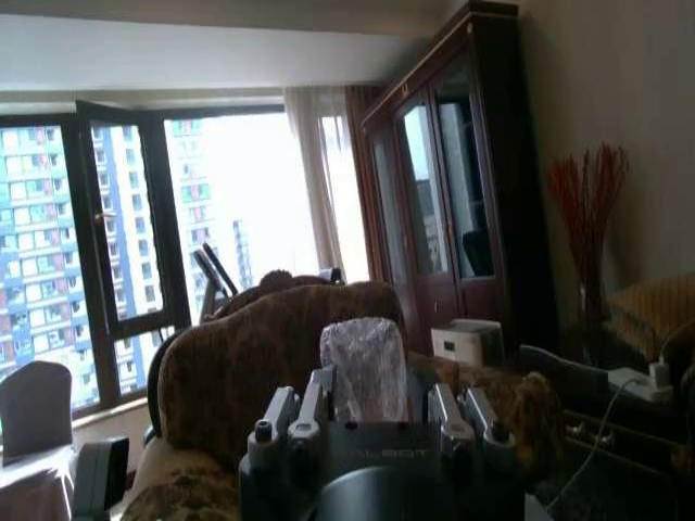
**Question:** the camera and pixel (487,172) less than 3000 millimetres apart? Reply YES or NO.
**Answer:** YES

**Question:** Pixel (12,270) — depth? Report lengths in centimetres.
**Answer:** ~268.2 centimetres

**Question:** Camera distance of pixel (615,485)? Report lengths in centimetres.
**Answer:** ~127.3 centimetres

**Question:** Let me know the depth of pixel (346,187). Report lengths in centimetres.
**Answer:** ~353.9 centimetres

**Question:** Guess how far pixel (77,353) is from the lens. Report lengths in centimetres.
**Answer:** ~281.1 centimetres

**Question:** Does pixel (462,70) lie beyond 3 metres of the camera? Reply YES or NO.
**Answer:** NO

